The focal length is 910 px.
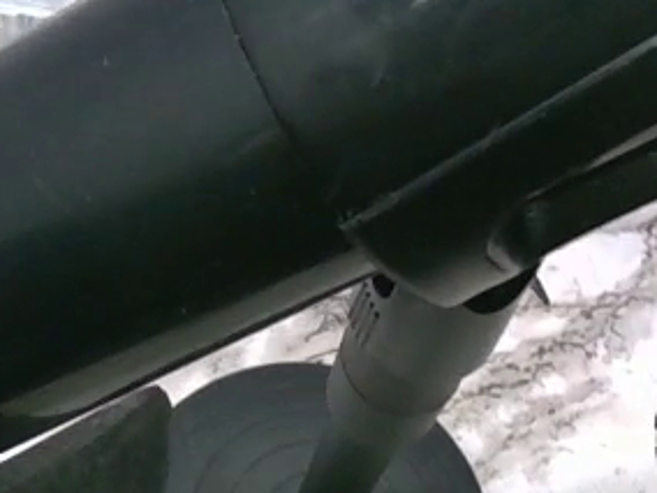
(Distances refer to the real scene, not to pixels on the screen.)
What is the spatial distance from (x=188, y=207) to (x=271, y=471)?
20.9 centimetres

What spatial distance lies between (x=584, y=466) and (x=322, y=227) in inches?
9.99

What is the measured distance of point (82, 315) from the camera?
0.083 meters

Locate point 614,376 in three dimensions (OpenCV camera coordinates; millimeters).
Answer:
(106, 48, 323)

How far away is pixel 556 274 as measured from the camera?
1.125 feet

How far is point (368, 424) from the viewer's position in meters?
0.170

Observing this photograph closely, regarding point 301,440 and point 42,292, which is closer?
point 42,292

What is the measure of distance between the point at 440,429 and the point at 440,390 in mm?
142

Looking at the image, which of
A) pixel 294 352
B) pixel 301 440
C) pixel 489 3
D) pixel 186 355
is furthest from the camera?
pixel 294 352

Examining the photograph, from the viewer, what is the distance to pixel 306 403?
287 mm

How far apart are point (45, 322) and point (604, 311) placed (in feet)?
0.943

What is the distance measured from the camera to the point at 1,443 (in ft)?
0.309

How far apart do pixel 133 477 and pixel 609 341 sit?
0.778 ft

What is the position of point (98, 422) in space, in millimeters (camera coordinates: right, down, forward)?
(-32, 25, 131)

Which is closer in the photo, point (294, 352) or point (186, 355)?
point (186, 355)

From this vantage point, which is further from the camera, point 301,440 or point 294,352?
point 294,352

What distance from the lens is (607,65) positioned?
0.067 meters

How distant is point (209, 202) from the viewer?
76 millimetres

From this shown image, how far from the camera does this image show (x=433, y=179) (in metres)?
0.073

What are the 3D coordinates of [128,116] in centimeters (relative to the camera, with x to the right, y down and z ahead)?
(-1.6, -1.0, 7.6)

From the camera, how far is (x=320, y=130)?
72 mm

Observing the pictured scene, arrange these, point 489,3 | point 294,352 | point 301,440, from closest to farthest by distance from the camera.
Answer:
point 489,3 < point 301,440 < point 294,352
